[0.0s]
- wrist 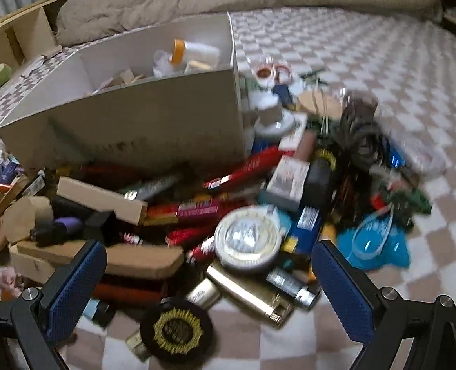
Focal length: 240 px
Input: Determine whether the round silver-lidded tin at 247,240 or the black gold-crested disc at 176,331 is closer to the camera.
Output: the black gold-crested disc
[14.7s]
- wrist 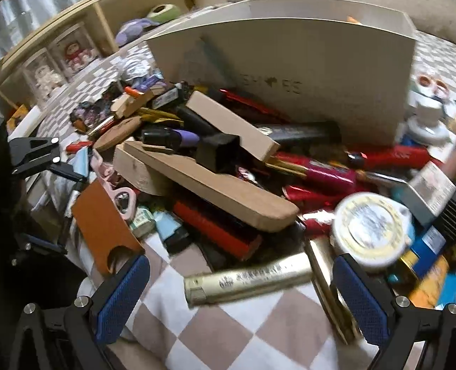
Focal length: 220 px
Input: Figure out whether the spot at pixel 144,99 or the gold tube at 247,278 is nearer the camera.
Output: the gold tube at 247,278
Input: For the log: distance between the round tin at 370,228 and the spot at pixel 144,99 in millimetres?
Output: roughly 277 millimeters
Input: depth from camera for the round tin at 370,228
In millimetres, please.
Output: roughly 109 millimeters
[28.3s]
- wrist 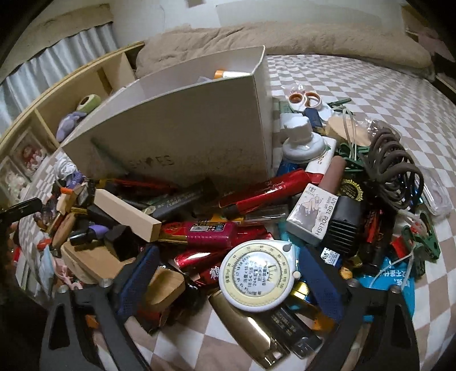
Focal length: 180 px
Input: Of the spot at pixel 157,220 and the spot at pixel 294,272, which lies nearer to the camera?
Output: the spot at pixel 294,272
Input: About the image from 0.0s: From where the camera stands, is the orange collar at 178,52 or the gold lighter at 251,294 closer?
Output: the gold lighter
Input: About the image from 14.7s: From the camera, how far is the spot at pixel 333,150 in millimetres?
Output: roughly 162 millimeters
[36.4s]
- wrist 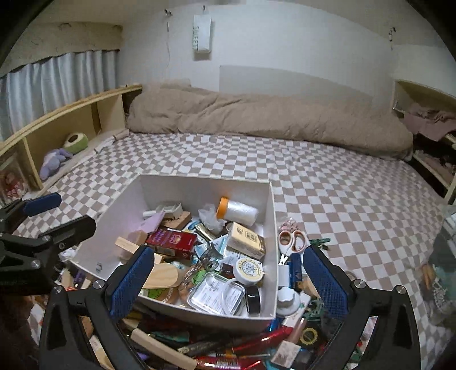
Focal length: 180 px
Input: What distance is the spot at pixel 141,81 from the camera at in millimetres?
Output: roughly 1040 millimeters
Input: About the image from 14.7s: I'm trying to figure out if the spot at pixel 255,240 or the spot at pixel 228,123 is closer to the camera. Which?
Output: the spot at pixel 255,240
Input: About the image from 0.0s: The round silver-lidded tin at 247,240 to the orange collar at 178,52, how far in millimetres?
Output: roughly 310 millimeters
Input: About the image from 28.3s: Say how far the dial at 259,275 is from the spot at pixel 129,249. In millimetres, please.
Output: roughly 111 millimeters
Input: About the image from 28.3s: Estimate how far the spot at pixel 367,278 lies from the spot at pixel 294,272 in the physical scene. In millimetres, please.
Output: roughly 63 millimeters
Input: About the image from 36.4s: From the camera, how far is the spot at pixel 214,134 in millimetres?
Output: roughly 916 millimeters
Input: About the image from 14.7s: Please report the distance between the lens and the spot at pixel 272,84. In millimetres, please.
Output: roughly 185 millimeters
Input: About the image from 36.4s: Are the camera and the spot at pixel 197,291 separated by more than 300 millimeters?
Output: no
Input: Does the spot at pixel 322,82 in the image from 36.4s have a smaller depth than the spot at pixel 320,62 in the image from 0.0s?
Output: no
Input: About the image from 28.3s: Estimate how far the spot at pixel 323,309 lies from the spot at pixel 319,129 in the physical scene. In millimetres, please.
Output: roughly 205 millimeters
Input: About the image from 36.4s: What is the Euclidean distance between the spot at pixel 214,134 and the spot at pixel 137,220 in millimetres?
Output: roughly 675 millimeters
